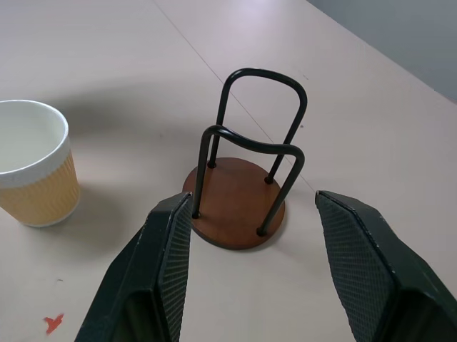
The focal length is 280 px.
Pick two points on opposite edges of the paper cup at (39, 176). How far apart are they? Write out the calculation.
Real size ≈ 10.1 cm
Opposite edges: (39, 102), (39, 226)
Size in the image = 226 − 102 = 124 px
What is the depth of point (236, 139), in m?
0.168
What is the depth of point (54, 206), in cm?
22.2
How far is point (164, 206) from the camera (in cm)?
8.3
